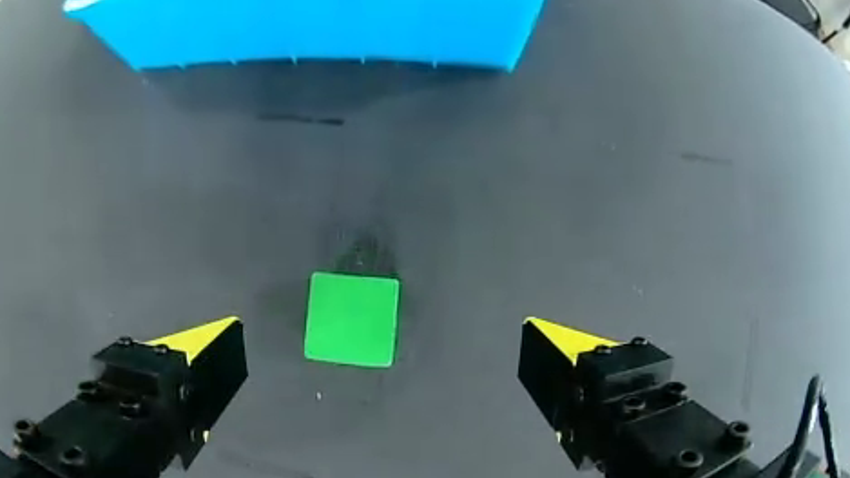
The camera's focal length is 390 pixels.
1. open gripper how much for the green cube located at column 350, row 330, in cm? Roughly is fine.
3
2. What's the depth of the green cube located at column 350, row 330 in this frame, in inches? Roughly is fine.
5
